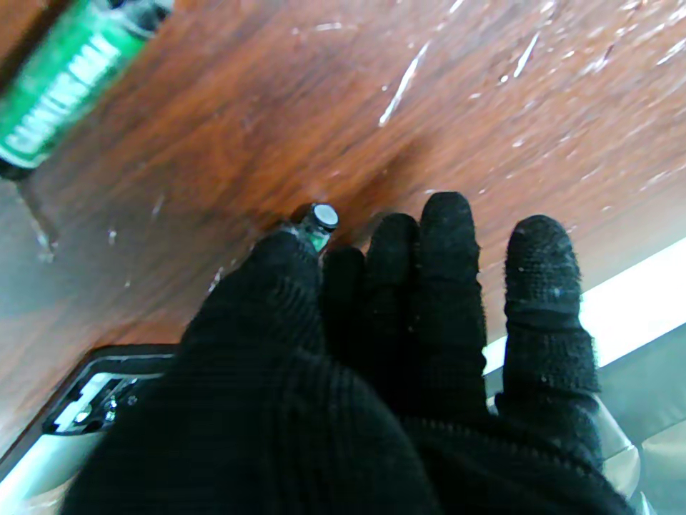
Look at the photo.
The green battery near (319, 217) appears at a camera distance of 12 cm.
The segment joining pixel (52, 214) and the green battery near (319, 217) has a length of 7 cm.
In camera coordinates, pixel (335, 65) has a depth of 9 cm.
